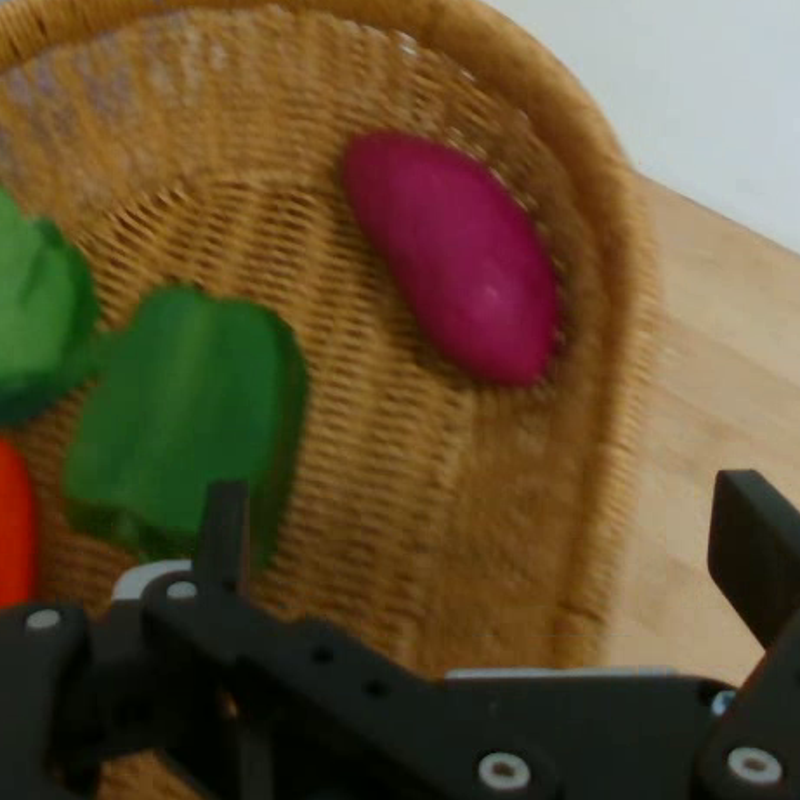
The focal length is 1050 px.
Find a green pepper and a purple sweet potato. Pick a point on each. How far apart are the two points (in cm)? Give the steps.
Green pepper: pixel (191, 412), depth ≈ 29.0 cm
Purple sweet potato: pixel (455, 255), depth ≈ 31.9 cm
Offset in the image plane ≈ 9.0 cm
Depth offset = 31.9 - 29.0 = 2.9 cm
Distance = √(offset in the image plane² + depth offset²) = √(9.0² + 2.9²) = 9.5 cm
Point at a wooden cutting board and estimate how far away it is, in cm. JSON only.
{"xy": [738, 405], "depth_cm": 34.8}
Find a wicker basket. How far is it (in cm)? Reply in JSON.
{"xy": [443, 474], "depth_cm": 34.2}
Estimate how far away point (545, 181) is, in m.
0.334
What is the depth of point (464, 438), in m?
0.346
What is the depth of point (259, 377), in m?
0.298
